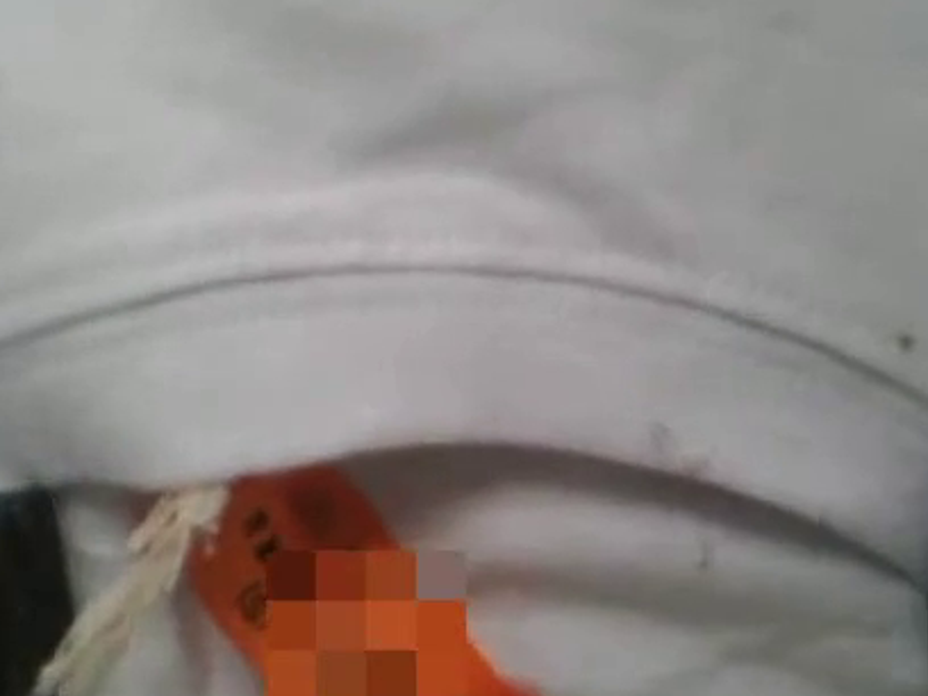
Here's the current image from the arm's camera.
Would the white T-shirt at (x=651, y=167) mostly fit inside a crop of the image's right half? yes
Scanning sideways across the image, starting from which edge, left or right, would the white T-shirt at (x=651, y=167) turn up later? left
